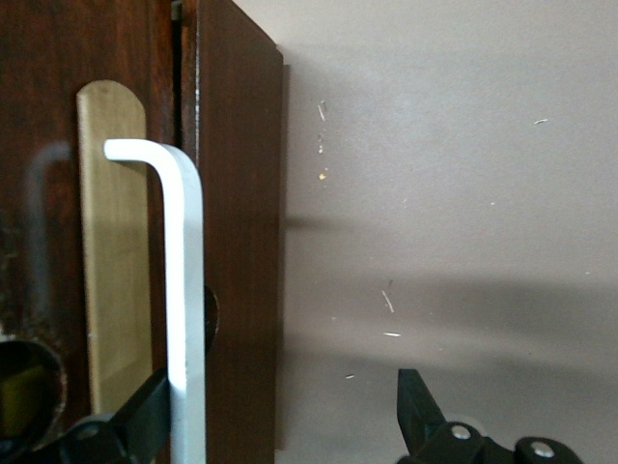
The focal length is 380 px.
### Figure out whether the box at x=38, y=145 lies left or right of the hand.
left

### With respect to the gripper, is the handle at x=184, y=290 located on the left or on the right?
left

